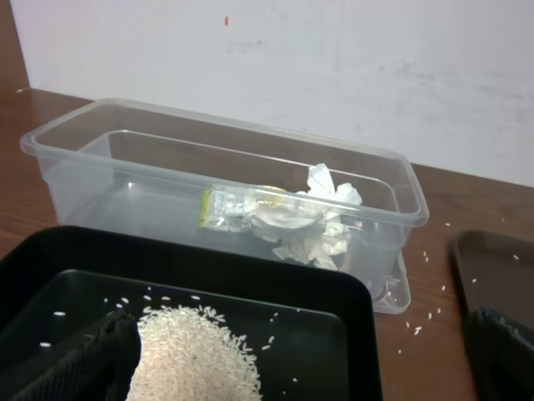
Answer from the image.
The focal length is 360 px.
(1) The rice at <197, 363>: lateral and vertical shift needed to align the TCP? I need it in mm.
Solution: 70mm left, 140mm down
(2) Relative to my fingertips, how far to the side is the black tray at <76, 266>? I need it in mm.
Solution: 187mm left
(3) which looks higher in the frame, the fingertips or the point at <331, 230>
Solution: the point at <331, 230>
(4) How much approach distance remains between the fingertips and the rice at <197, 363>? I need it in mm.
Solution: 104mm
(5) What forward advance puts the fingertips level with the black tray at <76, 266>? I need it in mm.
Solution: 174mm
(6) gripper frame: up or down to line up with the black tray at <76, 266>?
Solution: down
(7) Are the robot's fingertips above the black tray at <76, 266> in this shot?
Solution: no
